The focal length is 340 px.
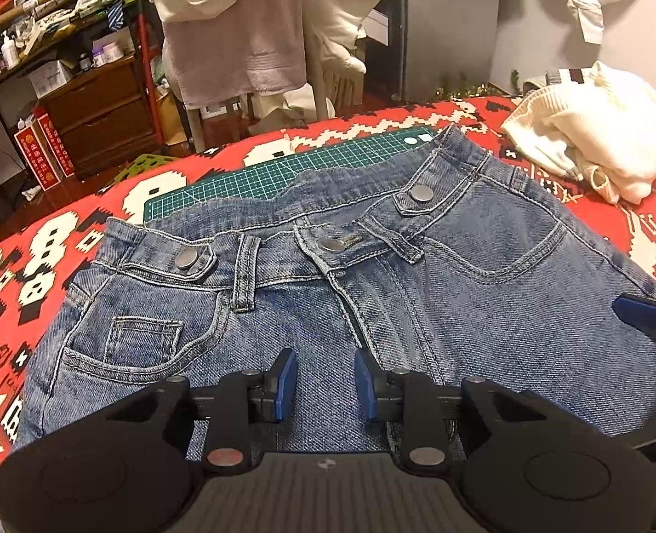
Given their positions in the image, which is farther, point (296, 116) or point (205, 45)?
point (296, 116)

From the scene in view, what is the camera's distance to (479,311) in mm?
178

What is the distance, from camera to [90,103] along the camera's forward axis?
108.8 centimetres

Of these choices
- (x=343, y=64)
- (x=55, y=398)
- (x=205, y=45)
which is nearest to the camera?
(x=55, y=398)

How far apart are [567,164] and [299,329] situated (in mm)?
297

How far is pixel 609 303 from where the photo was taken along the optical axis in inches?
6.85

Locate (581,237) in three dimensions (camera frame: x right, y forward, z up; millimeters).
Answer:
(192, 207, 23)

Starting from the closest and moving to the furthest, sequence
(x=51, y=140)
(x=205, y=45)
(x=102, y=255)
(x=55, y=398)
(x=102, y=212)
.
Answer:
(x=55, y=398) < (x=102, y=255) < (x=102, y=212) < (x=205, y=45) < (x=51, y=140)

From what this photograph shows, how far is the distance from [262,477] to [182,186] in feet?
0.993

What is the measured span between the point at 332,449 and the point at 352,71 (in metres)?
0.811

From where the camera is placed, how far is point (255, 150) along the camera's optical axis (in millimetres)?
332

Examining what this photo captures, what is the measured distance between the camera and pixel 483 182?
244 millimetres

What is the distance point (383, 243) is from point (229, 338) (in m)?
0.109

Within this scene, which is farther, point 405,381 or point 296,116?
point 296,116

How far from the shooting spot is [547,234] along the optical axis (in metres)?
0.210

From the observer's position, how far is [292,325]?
182 millimetres

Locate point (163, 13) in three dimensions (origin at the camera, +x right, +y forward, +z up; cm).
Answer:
(-30.8, 45.8, 48.2)

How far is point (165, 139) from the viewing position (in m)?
1.302

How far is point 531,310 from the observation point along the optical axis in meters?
0.176

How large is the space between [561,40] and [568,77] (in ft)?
4.206

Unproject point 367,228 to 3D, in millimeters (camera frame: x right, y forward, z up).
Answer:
(26, 224, 25)

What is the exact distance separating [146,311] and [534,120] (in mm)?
389

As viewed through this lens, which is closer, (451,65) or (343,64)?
(343,64)
